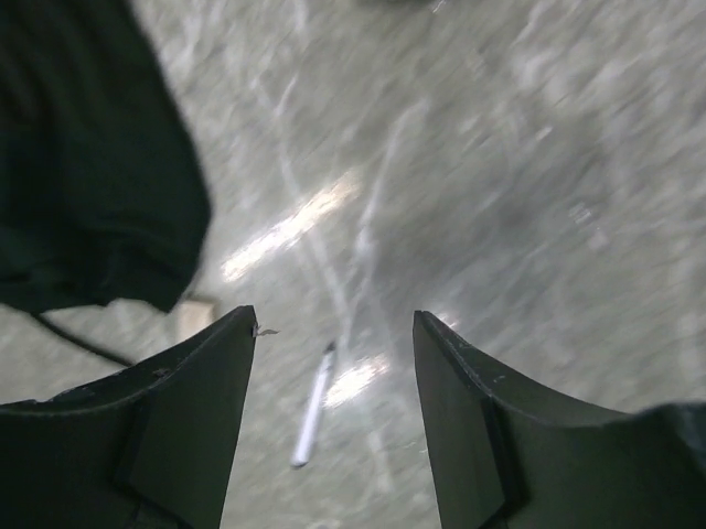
From the fingertips, the distance to the thin white pen located at 313,409 comes to 14.8 cm.
Relative to the jaws, the side-to-side position of the black fabric bag located at 88,165 is 15.5 cm to the left.
For the fingertips to be even with the black fabric bag located at 88,165, the arm must advance 12.9 cm.
